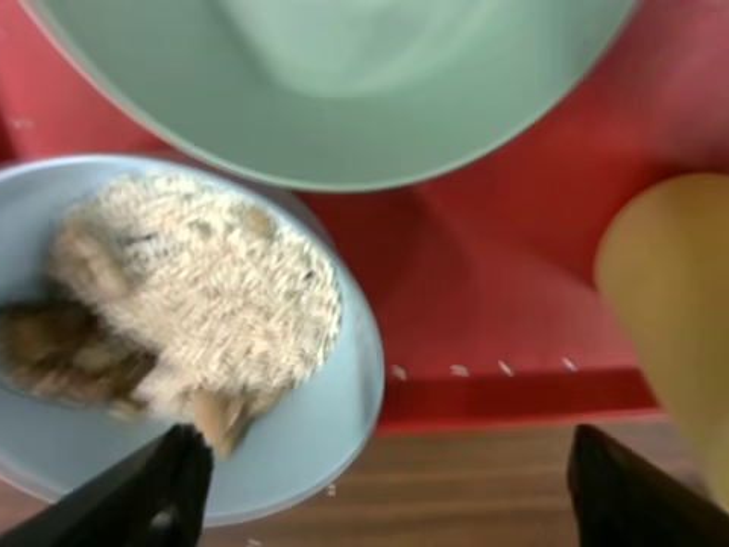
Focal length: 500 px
Q1. How far off is the spot at pixel column 705, row 145 from whoever took this picture? (in millimetres)
A1. about 151 millimeters

Q2. How far off is the spot at pixel column 12, row 193 from whoever took this picture? (in millimetres)
A2. about 120 millimeters

Q3. How far off is the spot at pixel column 454, row 34 from whoever took this picture? (in millimetres)
A3. about 130 millimeters

Q4. How far off is the spot at pixel column 224, row 32 from whoever took this picture? (in millimetres)
A4. about 133 millimeters

